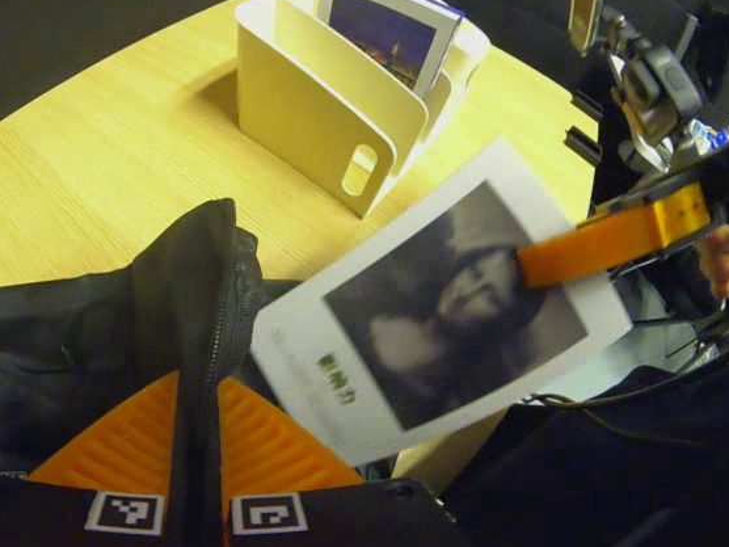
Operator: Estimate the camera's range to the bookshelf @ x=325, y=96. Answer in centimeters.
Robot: 37.7 centimeters
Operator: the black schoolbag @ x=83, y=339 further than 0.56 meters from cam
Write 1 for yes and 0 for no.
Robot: 0
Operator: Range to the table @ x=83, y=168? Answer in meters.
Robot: 0.405 meters
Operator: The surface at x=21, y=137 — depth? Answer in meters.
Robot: 0.387 meters
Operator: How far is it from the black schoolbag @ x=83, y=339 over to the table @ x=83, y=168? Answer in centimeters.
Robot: 26.3 centimeters
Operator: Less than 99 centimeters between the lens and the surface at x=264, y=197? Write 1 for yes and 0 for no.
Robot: 1
